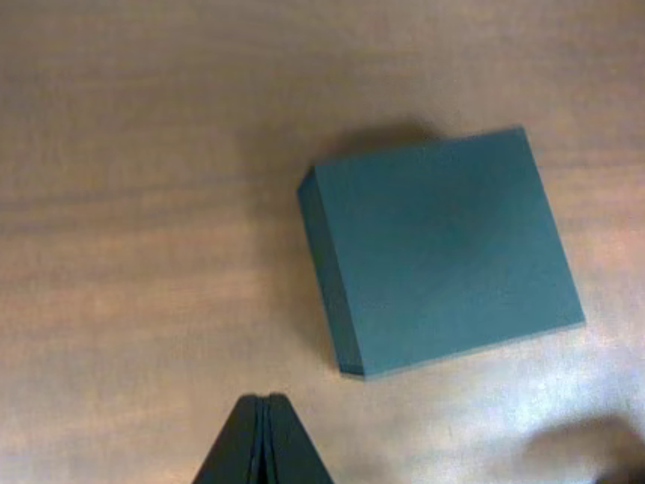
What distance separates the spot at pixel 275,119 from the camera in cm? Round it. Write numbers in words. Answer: fifty centimetres
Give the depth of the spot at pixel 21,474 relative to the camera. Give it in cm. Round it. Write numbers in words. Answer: thirty-nine centimetres
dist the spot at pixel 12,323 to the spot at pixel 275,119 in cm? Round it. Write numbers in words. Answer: thirty-two centimetres
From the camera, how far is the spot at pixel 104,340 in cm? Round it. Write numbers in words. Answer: forty-two centimetres
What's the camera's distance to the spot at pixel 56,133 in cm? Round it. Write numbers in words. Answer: forty-five centimetres
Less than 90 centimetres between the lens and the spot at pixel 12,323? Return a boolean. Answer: true
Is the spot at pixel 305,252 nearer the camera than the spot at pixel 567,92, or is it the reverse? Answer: the spot at pixel 305,252
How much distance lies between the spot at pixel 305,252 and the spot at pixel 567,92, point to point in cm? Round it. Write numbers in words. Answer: thirty-seven centimetres
